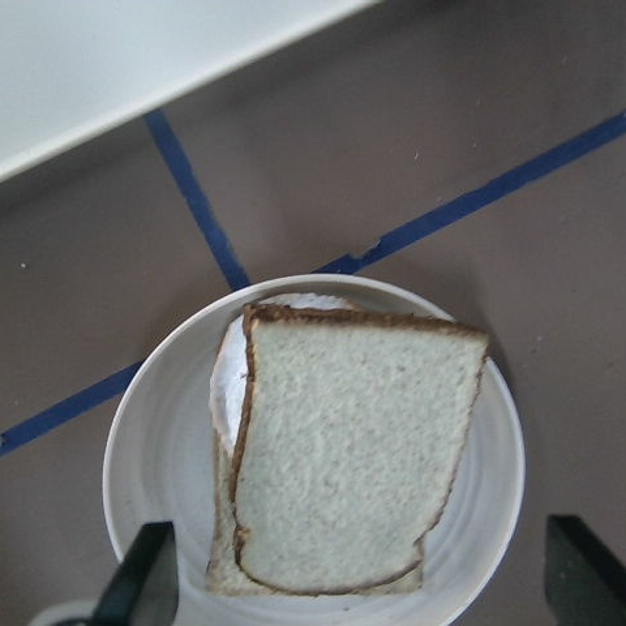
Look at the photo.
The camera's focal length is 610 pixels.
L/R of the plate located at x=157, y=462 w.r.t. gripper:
Left
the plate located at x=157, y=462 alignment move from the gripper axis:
8.7 centimetres left, 2.9 centimetres down
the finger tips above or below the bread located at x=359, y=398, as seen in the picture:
Below
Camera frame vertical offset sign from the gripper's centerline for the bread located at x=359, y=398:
Up
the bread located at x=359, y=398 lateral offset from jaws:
0.8 centimetres right
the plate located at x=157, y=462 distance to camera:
29.4 centimetres
